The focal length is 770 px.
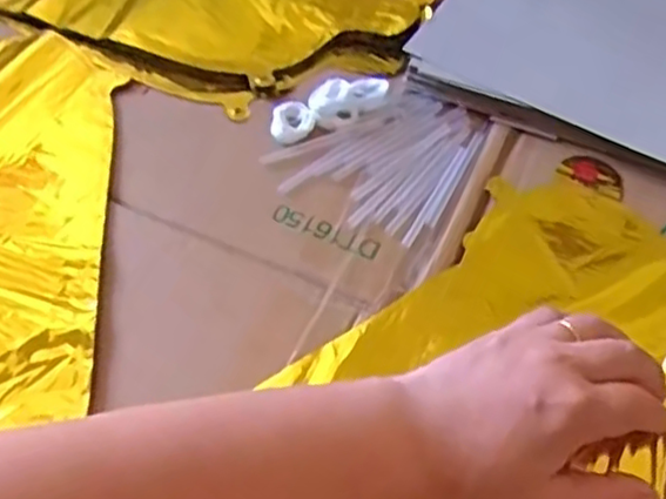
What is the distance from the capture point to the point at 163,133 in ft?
1.555

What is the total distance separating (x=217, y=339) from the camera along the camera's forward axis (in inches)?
15.27

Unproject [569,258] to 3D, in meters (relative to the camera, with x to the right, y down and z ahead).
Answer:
(0.132, 0.005, 0.421)

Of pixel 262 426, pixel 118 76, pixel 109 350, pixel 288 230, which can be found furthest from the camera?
pixel 118 76

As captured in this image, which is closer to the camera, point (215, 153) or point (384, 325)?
point (384, 325)

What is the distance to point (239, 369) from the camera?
1.242 feet

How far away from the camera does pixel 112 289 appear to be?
0.406 m

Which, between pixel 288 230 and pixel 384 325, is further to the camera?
pixel 288 230

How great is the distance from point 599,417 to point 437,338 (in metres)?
0.100

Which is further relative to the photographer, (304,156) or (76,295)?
(304,156)

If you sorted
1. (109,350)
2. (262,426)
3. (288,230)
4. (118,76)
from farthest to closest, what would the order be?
(118,76), (288,230), (109,350), (262,426)

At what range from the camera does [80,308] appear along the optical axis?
39.4cm

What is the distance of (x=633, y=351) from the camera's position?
0.340 metres

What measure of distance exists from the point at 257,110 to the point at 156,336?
0.170m

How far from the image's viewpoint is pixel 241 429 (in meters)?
0.277

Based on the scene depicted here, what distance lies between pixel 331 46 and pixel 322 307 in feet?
0.685

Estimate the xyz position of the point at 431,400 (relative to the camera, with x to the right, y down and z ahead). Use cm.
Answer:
(4.1, 6.3, 31.7)

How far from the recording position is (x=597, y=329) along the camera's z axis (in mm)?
350

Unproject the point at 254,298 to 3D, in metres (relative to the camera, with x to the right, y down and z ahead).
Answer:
(-0.041, 0.026, 0.405)

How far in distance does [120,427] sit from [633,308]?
0.910 ft

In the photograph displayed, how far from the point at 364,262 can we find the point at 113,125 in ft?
0.594

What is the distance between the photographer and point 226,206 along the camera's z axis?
0.442 m

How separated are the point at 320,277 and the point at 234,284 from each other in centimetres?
4.5
